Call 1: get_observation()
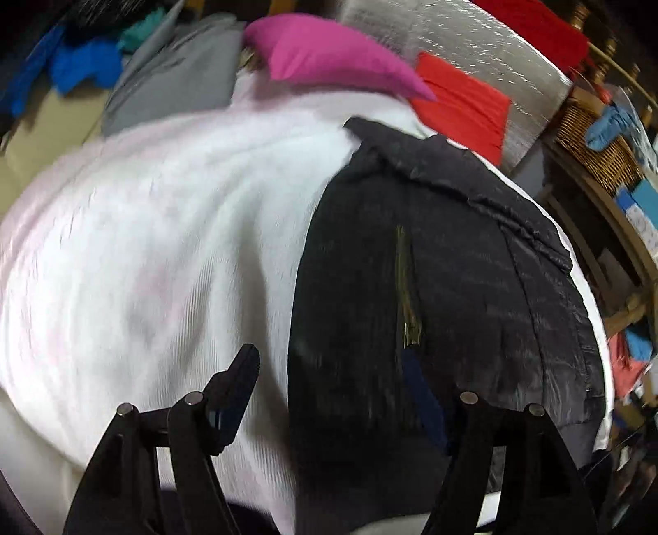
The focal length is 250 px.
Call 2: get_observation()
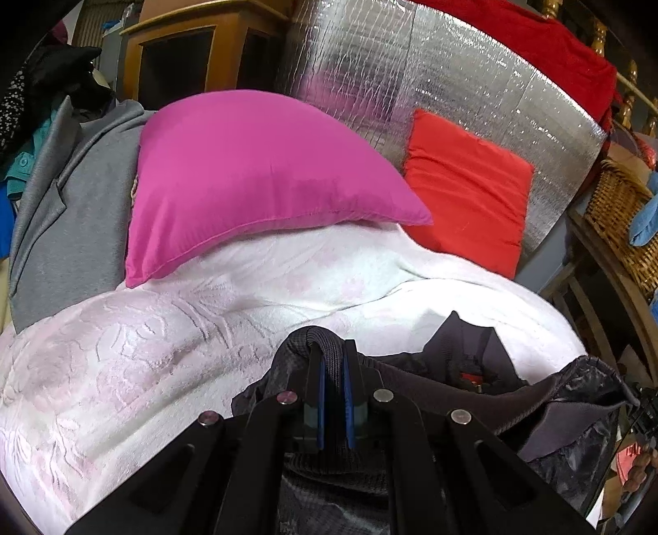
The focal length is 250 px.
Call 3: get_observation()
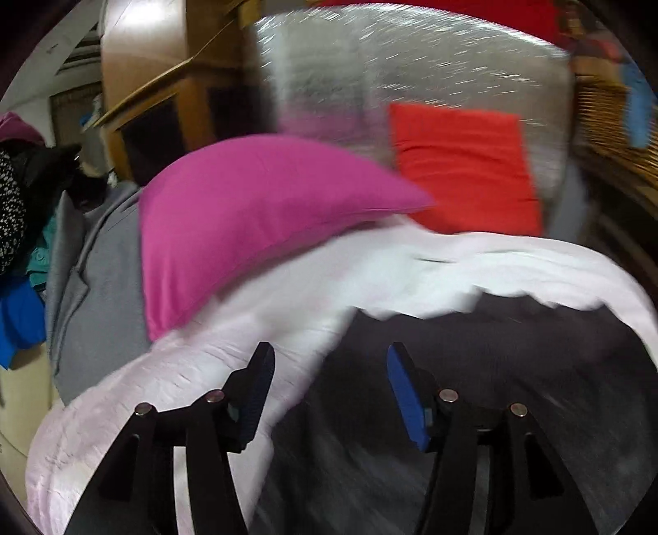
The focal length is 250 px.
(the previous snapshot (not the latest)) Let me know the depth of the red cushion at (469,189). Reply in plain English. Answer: Roughly 533 mm from the viewpoint.
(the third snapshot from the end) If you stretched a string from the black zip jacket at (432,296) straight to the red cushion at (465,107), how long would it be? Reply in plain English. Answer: I get 844 mm.
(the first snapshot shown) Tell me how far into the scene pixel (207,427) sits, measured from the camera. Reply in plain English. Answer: It's about 65 mm away.
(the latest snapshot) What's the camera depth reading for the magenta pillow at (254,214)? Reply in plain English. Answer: Around 241 mm.
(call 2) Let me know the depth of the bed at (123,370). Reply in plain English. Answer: The bed at (123,370) sits about 196 mm away.
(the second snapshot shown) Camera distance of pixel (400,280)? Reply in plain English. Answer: That's 397 mm.
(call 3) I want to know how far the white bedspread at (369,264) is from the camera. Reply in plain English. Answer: 344 mm from the camera.
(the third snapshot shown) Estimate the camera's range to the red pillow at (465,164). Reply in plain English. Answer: Close to 494 mm.
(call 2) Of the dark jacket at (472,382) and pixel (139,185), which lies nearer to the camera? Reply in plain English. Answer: Pixel (139,185) is nearer.
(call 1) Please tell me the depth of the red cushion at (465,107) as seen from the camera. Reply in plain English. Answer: Roughly 623 mm from the viewpoint.
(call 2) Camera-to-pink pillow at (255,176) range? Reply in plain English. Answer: About 218 mm from the camera.
